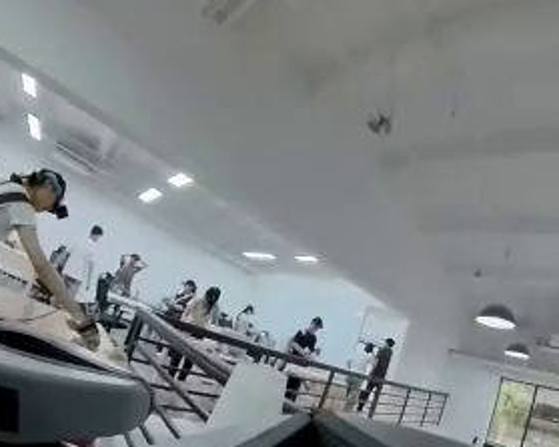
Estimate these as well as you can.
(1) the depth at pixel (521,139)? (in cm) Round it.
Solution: 253 centimeters
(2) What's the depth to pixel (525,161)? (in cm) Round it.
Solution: 271 centimeters
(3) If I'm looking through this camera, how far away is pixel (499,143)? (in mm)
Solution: 2718 millimeters
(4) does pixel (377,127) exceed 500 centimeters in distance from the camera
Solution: No
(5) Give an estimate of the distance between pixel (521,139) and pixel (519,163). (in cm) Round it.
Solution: 37 centimeters
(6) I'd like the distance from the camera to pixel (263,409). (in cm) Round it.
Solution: 54 centimeters
